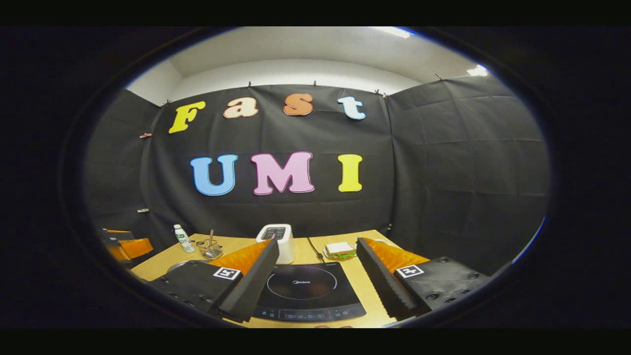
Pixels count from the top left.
> Guess how far the induction cooktop at (305, 290) is from the lens. In mm, please. No need to be exact. Say it as you would aloud.
Three hundred twenty-four millimetres
> How far from the camera would you say the spot at (222, 149) is? In mm, please. No need to be exact. Say it as you would aloud.
Seven hundred fifty millimetres
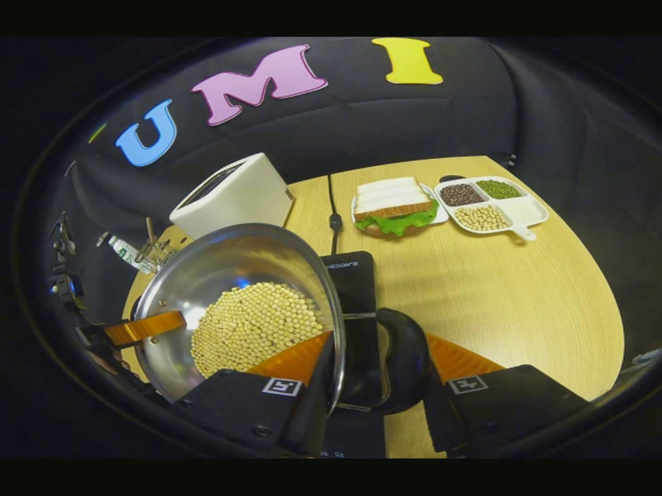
> Guess how far the sandwich plate at (395, 207) is from the lens. In mm, please. No need to be exact. Say it as you would aloud.
Two hundred forty-one millimetres
> How far from the camera would you say the divided bean tray at (492, 203) is? In mm, please. No need to be exact. Say it as you would aloud.
Two hundred twenty-eight millimetres
